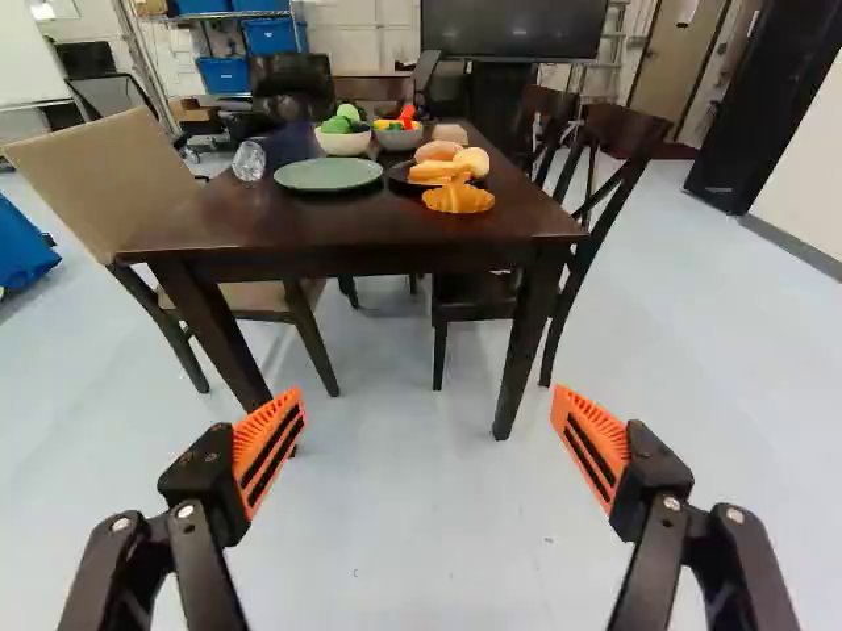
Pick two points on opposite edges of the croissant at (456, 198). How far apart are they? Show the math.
Real size ≈ 14.0 cm
Edges: (422, 198), (494, 198)
Size in pixels = 494 − 422 = 72 px
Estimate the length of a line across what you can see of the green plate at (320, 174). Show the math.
Real size ≈ 24.9 cm
Edges: (274, 174), (380, 174)
Size in pixels = 380 − 274 = 106 px
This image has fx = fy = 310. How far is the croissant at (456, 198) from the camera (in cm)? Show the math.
Depth = focal length × real size ÷ size in pixels = 310 × 14.0 ÷ 72 = 60.3 cm
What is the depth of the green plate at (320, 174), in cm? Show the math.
Depth = focal length × real size ÷ size in pixels = 310 × 24.9 ÷ 106 = 72.8 cm
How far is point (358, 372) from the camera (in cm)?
122.7
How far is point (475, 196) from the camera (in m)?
0.602
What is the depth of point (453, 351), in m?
1.321
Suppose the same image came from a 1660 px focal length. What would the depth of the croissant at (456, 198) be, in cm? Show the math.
Depth = focal length × real size ÷ size in pixels = 1660 × 14.0 ÷ 72 = 322.8 cm
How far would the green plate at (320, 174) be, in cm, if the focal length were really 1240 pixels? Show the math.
Depth = focal length × real size ÷ size in pixels = 1240 × 24.9 ÷ 106 = 291.3 cm
